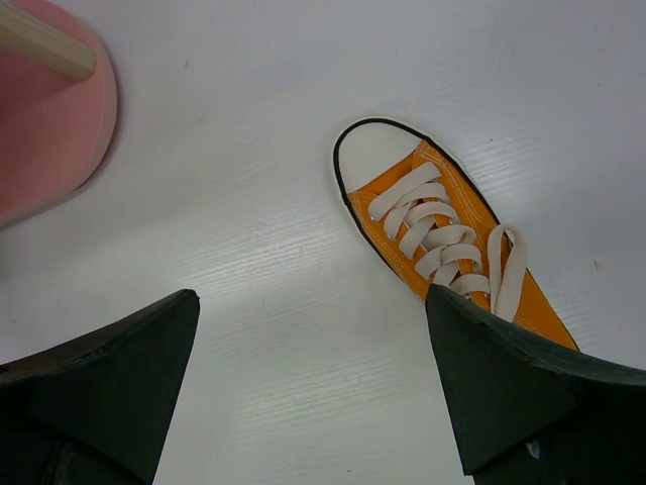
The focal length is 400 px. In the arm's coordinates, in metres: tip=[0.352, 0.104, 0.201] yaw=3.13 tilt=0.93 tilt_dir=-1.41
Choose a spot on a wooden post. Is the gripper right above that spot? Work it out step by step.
Wooden post: pixel (25, 34)
Where the gripper would land: (369, 276)
Gap right in the picture ≈ -0.224 m
Gap up in the picture ≈ 0.174 m
Picture right, in the arm's axes = (cos(yaw), sin(yaw)) = (cos(3.13), sin(3.13)) = (-1.000, 0.012)
Picture up, in the arm's axes = (-sin(yaw), cos(yaw)) = (-0.012, -1.000)
Move = gap right × picture right + gap up × picture up = -0.224 × (-1.000, 0.012) + 0.174 × (-0.012, -1.000) = (0.222, -0.177) m
New position = tip + move = (0.352, 0.104) + (0.222, -0.177) = (0.574, -0.073) m
Length of the move = √(0.222² + (-0.177)²) = 0.284 m
Lined up (within 0.02 m)? 0.284 ≥ 0.02, so no
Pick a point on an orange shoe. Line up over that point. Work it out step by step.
Orange shoe: pixel (418, 209)
Where the gripper would land: (369, 276)
Gap right in the picture ≈ 0.039 m
Gap up in the picture ≈ 0.045 m
Picture right, in the arm's axes = (cos(yaw), sin(yaw)) = (cos(3.13), sin(3.13)) = (-1.000, 0.012)
Picture up, in the arm's axes = (-sin(yaw), cos(yaw)) = (-0.012, -1.000)
Move = gap right × picture right + gap up × picture up = 0.039 × (-1.000, 0.012) + 0.045 × (-0.012, -1.000) = (-0.040, -0.045) m
New position = tip + move = (0.352, 0.104) + (-0.040, -0.045) = (0.312, 0.059) m
Length of the move = √((-0.040)² + (-0.045)²) = 0.060 m
Already lined up (within 0.02 m)? 0.060 ≥ 0.02, so no
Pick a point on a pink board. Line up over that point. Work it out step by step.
Pink board: pixel (57, 118)
Where the gripper would land: (369, 276)
Gap right in the picture ≈ -0.265 m
Gap up in the picture ≈ 0.140 m
Picture right, in the arm's axes = (cos(yaw), sin(yaw)) = (cos(3.13), sin(3.13)) = (-1.000, 0.012)
Picture up, in the arm's axes = (-sin(yaw), cos(yaw)) = (-0.012, -1.000)
Move = gap right × picture right + gap up × picture up = -0.265 × (-1.000, 0.012) + 0.140 × (-0.012, -1.000) = (0.263, -0.143) m
New position = tip + move = (0.352, 0.104) + (0.263, -0.143) = (0.615, -0.039) m
Length of the move = √(0.263² + (-0.143)²) = 0.299 m
Already lined up (within 0.02 m)? 0.299 ≥ 0.02, so no
